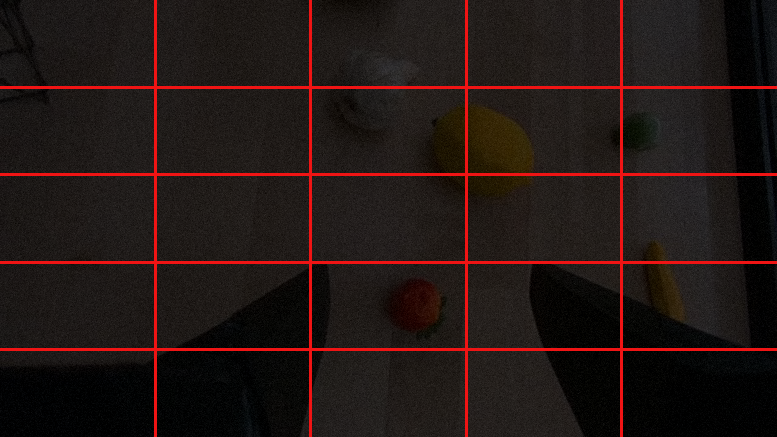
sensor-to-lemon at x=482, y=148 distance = 0.236 m
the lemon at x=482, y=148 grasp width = 0.061 m
